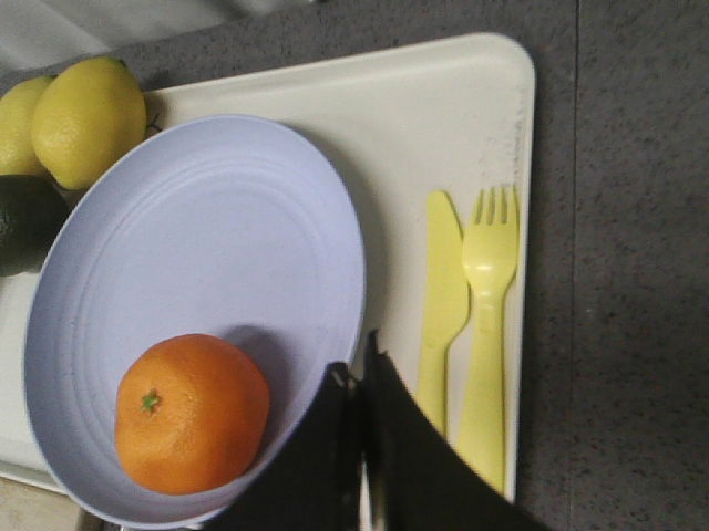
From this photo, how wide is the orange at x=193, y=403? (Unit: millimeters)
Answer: 67 millimeters
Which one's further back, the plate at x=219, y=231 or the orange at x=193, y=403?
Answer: The plate
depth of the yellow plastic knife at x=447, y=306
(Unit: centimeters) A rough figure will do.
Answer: 26 centimeters
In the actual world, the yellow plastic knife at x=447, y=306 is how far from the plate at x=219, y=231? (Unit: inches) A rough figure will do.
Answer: 6 inches
